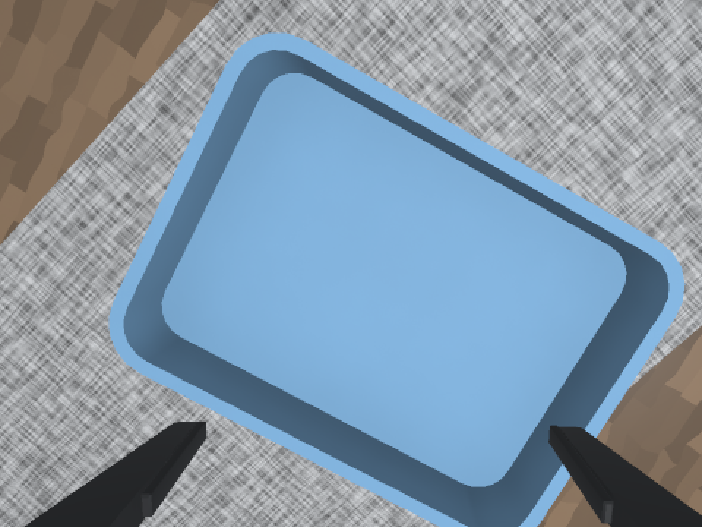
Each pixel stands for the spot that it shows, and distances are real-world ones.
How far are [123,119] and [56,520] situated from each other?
0.212 meters

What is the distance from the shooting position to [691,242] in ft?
0.789

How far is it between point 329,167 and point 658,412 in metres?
0.228

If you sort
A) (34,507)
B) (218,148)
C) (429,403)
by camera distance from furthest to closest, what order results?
1. (34,507)
2. (429,403)
3. (218,148)

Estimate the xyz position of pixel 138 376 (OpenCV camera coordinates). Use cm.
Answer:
(-11.9, 6.4, 27.2)

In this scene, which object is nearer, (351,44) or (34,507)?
(351,44)

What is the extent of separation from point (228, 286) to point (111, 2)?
0.155 metres

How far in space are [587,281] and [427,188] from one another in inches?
3.88

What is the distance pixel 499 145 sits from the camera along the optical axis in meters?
0.241

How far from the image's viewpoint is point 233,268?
0.256 metres

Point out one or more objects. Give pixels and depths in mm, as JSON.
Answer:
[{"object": "tray", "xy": [388, 292], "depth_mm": 252}]

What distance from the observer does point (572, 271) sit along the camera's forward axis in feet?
0.800

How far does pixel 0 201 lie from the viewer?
0.265 m

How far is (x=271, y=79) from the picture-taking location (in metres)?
0.239

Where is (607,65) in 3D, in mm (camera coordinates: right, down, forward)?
(130, -100, 231)

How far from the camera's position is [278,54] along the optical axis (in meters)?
0.209

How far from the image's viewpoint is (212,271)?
0.844 feet
